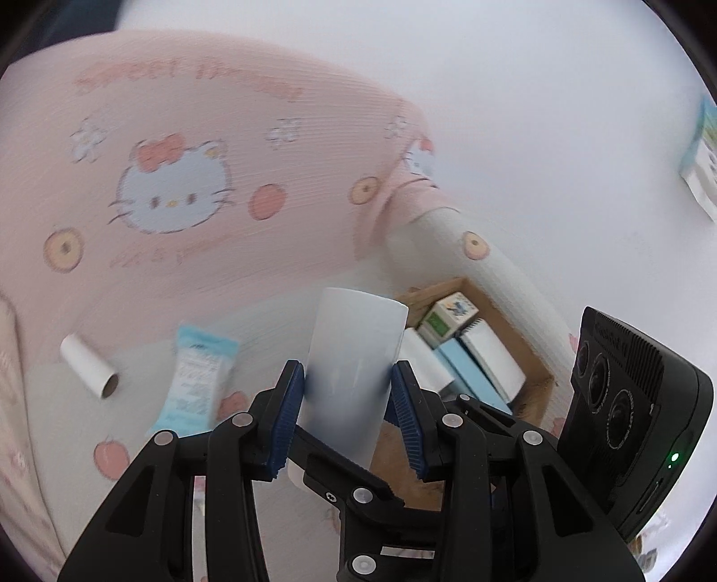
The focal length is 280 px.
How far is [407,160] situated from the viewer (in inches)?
20.29

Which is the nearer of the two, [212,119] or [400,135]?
[212,119]

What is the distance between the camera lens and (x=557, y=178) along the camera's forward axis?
0.418 m

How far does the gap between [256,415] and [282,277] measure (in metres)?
0.454

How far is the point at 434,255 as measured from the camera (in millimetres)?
494

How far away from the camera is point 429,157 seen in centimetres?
55.7

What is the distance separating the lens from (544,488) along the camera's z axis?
47 millimetres

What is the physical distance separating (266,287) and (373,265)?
237 mm

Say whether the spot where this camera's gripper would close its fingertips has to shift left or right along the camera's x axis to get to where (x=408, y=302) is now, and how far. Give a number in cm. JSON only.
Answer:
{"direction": "right", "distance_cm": 6.9}

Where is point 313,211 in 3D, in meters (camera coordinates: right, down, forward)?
(-0.077, -0.168, 0.507)

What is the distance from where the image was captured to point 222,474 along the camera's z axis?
5.5 centimetres

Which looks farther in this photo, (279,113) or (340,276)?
(340,276)

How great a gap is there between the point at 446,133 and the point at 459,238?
11.74 inches

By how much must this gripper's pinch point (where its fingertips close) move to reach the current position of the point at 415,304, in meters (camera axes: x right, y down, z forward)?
(0.082, -0.027, 0.231)

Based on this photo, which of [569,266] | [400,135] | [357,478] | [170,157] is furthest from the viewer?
[400,135]

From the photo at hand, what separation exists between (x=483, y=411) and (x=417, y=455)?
3.41 inches

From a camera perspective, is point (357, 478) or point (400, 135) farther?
point (400, 135)

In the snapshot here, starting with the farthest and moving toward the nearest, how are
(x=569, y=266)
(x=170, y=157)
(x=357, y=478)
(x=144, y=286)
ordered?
(x=569, y=266), (x=144, y=286), (x=170, y=157), (x=357, y=478)

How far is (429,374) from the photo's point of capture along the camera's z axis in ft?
1.095

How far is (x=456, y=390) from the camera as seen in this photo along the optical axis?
0.347m

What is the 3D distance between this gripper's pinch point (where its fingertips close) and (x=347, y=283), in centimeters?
46.1

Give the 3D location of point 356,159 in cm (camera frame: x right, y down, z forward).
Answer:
(0.5, -27.4, 49.4)

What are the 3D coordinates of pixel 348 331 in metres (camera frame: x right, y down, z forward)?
(-0.002, 0.013, 0.111)

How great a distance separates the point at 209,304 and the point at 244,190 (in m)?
0.193

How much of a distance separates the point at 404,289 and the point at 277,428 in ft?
1.646

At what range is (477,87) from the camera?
1.522 feet

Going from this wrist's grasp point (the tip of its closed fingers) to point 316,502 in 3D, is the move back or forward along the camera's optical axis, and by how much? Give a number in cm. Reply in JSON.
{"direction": "forward", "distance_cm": 14.7}
